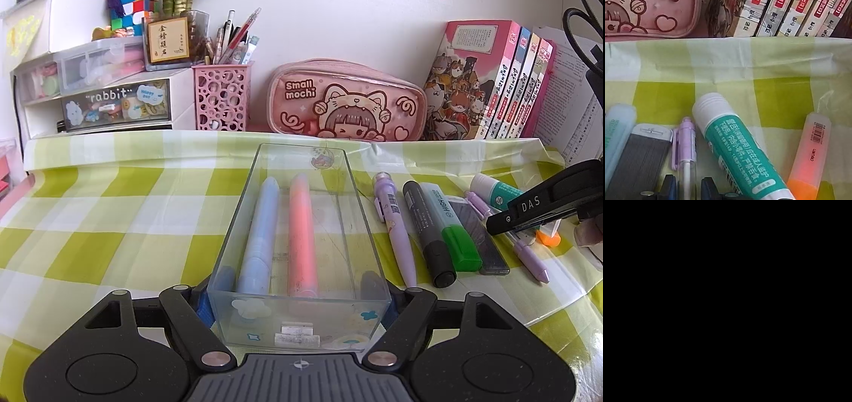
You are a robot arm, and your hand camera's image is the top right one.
* **the orange highlighter @ (809,157) distance to camera:** 181 mm
* **point-to-point distance the orange highlighter @ (809,157)–the spot at pixel (777,158):** 26 mm
* **distance from camera to the grey lead case @ (641,160):** 167 mm
* **the teal glue stick @ (735,147) depth (from camera):** 156 mm
